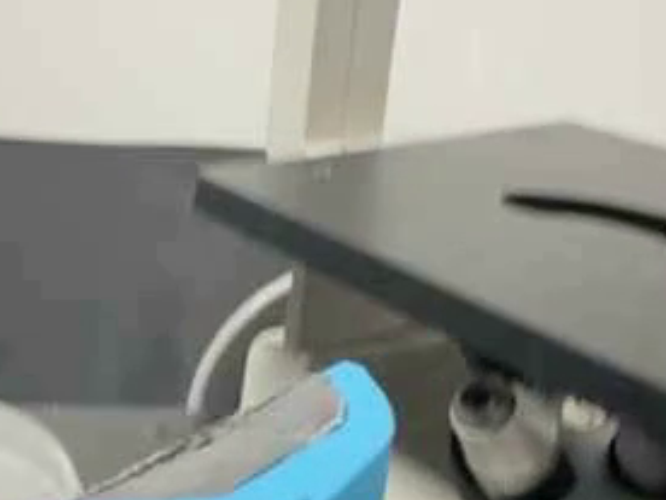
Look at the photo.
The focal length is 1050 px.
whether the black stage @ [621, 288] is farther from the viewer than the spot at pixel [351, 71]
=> no
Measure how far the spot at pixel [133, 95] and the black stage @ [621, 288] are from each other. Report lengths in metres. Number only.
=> 0.932
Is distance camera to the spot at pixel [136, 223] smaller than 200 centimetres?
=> yes
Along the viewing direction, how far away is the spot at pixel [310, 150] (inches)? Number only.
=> 15.2
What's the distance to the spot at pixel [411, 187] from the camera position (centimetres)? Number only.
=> 31.9
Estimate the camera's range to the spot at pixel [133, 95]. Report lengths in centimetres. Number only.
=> 112.4
